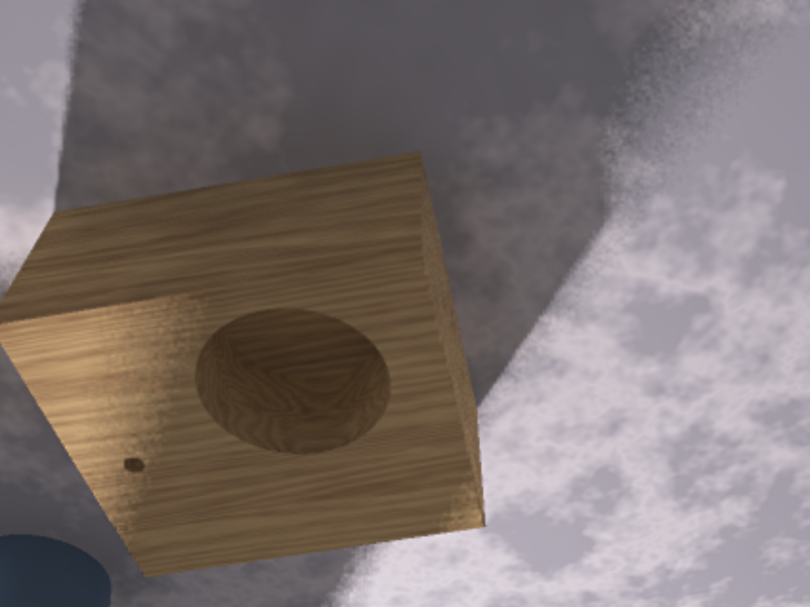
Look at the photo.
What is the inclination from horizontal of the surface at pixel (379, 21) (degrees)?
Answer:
0°.
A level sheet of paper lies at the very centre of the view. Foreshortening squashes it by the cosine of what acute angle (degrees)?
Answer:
36°.
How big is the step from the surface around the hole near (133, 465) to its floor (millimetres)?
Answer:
4mm.
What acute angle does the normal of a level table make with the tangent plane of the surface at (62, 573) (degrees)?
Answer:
8°.
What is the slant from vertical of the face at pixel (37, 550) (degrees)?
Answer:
9°.
